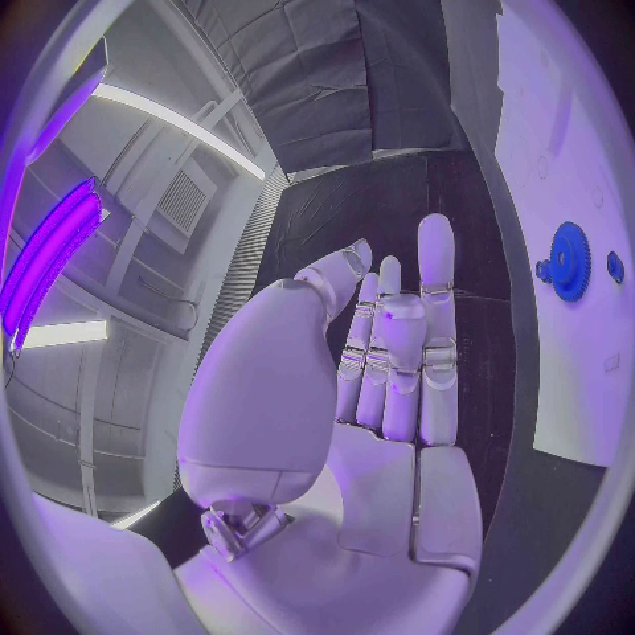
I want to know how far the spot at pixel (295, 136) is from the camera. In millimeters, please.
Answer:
About 1037 millimeters
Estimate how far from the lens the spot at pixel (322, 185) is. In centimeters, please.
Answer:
About 113.4 centimeters
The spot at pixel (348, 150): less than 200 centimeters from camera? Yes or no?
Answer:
Yes
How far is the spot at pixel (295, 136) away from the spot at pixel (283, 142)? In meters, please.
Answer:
About 0.101 meters
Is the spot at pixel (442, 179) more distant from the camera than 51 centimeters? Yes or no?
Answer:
Yes
